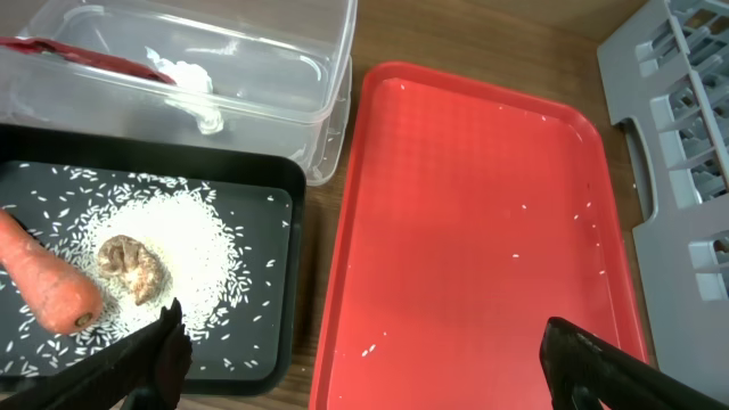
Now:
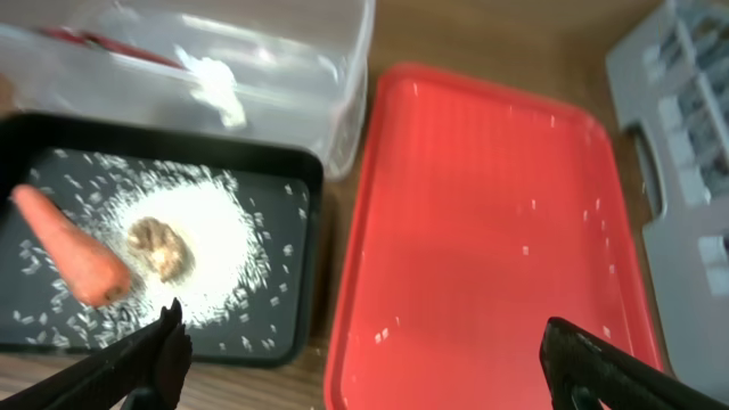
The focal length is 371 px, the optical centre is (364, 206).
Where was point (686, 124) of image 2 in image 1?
[677, 124]
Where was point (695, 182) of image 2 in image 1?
[687, 185]
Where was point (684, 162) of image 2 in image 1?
[675, 163]
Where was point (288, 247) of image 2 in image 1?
[271, 262]
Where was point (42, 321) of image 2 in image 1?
[10, 351]
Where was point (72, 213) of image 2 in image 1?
[39, 232]
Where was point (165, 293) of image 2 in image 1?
[142, 315]
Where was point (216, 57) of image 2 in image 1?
[192, 60]
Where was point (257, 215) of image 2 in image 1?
[239, 229]
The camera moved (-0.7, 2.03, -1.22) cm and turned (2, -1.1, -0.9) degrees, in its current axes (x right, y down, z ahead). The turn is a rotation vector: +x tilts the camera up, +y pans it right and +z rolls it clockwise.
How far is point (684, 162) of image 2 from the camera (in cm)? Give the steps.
Same point in image 1: (675, 163)
Lens distortion: small
Corrected for the turn = (675, 163) rotated by (-2, 1.1, 0.9) degrees = (687, 180)
Disparity in y = 180 - 162 = 18 px
Pixels from centre = 180 - 206 = -26 px
Depth = (focal length * move down - pixels from centre * move ahead) / disparity = (371 * 2.03 - (-26) * (-1.22)) / 18 = (753.13 - 31.72) / 18 = 721.41 / 18 = 40.1 cm
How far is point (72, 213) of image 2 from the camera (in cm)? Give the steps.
Same point in image 1: (39, 232)
Lens distortion: small
Corrected for the turn = (39, 232) rotated by (-2, 1.1, 0.9) degrees = (50, 240)
Disparity in y = 240 - 213 = 27 px
Pixels from centre = 240 - 206 = 34 px
Depth = (focal length * move down - pixels from centre * move ahead) / disparity = (371 * 2.03 - 34 * (-1.22)) / 27 = (753.13 - (-41.48)) / 27 = 794.61 / 27 = 29.4 cm
